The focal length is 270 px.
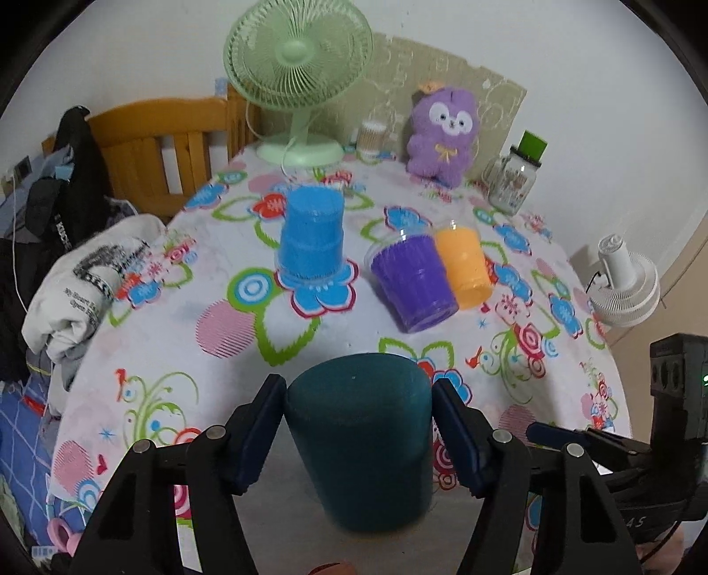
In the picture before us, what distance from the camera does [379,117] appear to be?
49.3 cm

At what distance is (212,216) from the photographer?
0.313 meters

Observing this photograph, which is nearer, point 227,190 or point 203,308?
point 203,308

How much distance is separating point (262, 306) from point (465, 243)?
0.215 metres

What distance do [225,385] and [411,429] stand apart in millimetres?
161

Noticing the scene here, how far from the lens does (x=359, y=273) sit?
296mm

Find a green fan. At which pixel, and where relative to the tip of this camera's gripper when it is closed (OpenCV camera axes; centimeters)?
(296, 79), offset (-8.6, -36.4, 15.0)

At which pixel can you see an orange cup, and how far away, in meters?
[462, 265], 0.258 meters

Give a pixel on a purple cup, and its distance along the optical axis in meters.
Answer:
[411, 281], 0.231 meters

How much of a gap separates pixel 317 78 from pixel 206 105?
332 millimetres

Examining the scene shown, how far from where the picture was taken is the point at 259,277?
266 millimetres

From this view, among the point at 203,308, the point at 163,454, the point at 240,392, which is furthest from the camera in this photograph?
the point at 203,308

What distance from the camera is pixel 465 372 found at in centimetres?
24.3

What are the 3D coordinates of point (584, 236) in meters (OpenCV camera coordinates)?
(0.761, -0.240, 0.648)

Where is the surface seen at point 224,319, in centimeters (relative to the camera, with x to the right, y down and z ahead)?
(-12.1, 1.0, 22.9)

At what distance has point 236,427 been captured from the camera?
7.9 cm

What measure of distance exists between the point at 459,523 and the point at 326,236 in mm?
273

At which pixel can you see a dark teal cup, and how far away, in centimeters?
(361, 438), 8.9 centimeters

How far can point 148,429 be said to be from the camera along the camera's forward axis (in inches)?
6.01

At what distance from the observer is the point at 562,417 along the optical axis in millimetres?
227

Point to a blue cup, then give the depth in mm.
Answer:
(312,238), 236 mm

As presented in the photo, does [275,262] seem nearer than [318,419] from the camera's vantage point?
No
